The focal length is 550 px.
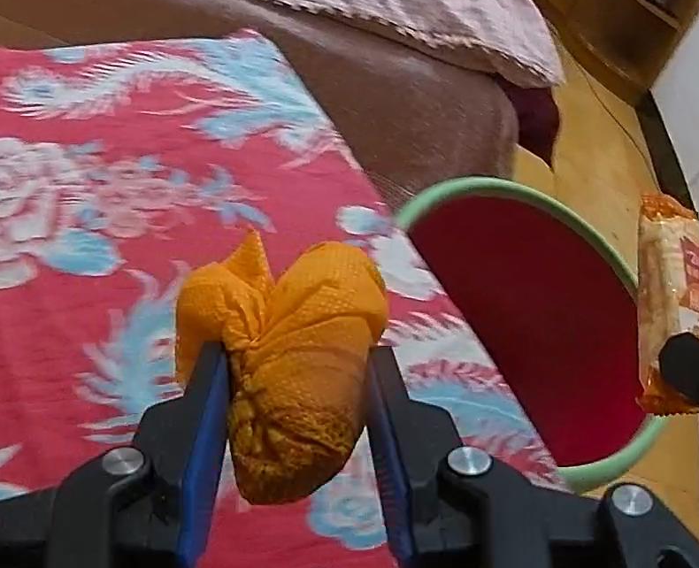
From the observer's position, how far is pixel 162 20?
69.3 centimetres

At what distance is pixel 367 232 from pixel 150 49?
0.720 ft

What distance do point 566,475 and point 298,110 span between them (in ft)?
0.98

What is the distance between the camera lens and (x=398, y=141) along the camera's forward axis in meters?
0.75

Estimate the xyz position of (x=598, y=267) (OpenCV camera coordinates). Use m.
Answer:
(0.213, -0.009, 0.431)

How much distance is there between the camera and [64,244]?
0.801 feet

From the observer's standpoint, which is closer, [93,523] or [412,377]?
[93,523]

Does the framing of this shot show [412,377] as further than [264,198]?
No

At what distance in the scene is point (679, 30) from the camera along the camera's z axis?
6.022 feet

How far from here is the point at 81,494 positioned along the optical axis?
6.8cm

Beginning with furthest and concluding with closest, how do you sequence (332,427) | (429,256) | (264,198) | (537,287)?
1. (537,287)
2. (429,256)
3. (264,198)
4. (332,427)

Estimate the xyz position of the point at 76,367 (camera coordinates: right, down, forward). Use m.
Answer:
(-0.116, 0.039, 0.212)

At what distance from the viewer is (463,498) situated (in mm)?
76

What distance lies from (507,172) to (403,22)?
0.28m

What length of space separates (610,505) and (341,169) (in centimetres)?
29.9

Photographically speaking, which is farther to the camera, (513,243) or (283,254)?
(513,243)

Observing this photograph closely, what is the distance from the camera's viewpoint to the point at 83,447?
19.3cm

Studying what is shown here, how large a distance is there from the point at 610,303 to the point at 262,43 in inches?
14.43

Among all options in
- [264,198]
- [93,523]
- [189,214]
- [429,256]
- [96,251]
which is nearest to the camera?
[93,523]

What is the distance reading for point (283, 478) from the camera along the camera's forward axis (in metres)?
0.10

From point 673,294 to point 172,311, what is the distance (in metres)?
0.21

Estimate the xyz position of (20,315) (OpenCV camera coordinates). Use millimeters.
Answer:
(-148, 18, 215)

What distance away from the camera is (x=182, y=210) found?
283 mm
